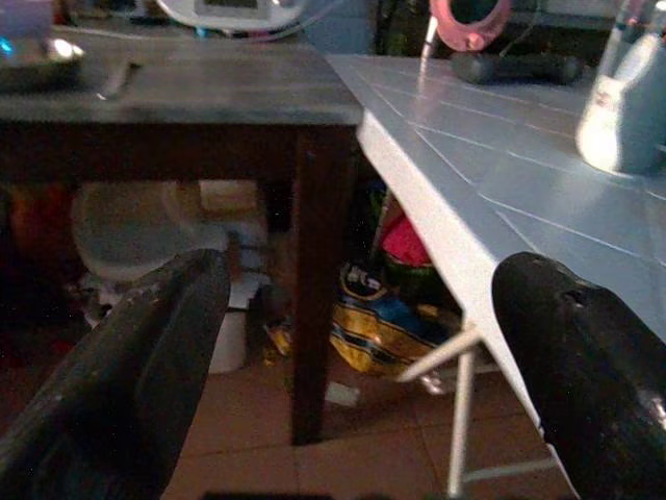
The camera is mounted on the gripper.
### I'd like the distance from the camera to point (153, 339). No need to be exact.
about 6 cm

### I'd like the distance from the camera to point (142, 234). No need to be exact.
about 89 cm

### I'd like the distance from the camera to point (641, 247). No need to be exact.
about 26 cm

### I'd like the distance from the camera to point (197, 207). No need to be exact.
about 92 cm

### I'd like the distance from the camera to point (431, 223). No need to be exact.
about 30 cm

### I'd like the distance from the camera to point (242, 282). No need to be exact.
about 93 cm

